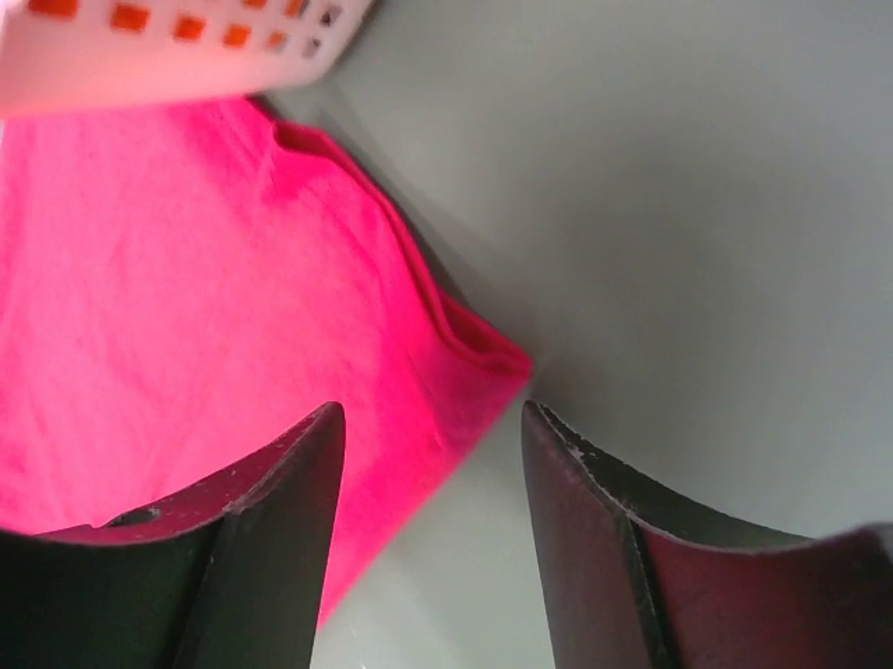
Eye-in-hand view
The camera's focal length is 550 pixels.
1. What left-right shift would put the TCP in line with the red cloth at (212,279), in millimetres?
For the red cloth at (212,279): 92 millimetres left.
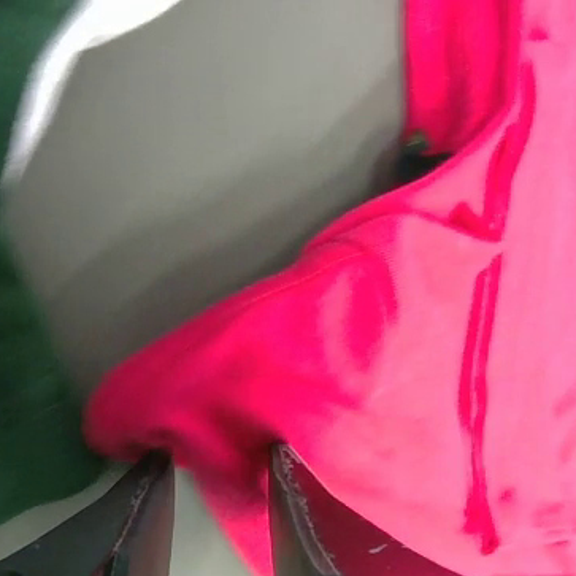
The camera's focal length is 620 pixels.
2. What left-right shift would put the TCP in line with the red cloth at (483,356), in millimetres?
For the red cloth at (483,356): 88 millimetres right.
